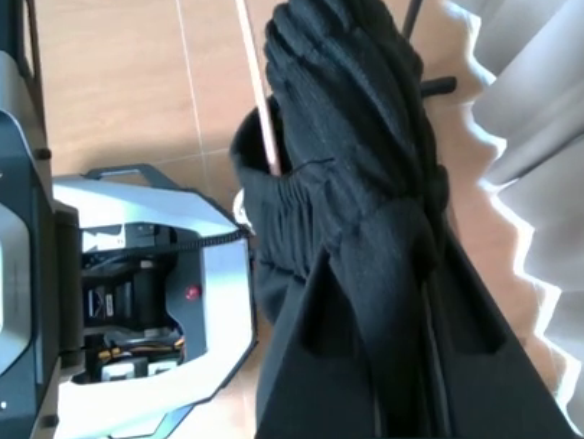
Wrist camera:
Operator: How far away from the viewer does the spot at pixel x=56, y=26 sit, in centimetres? Tell me briefly.
Robot: Approximately 136.6 centimetres.
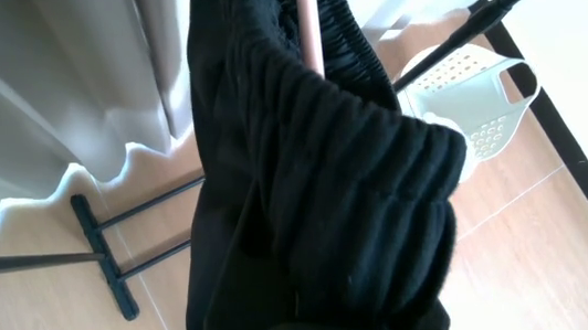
Operator: How far away from the viewer does the spot at pixel x=161, y=36 sit, in centimetres? Tell me briefly.
Robot: Approximately 59.0 centimetres.
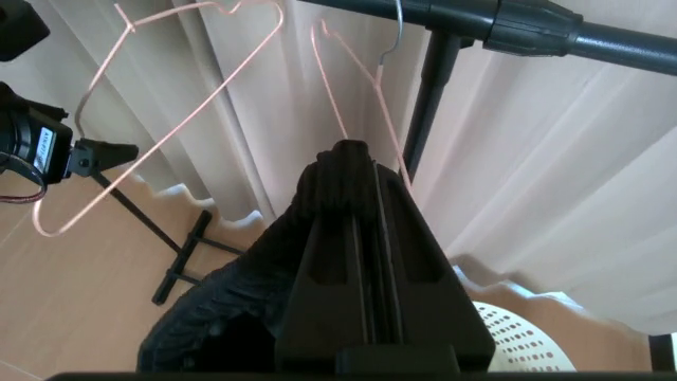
Operator: How far away from the viewer does the spot at pixel x=640, y=365 sit, in centimetres? Tell me briefly.
Robot: Approximately 116.2 centimetres.
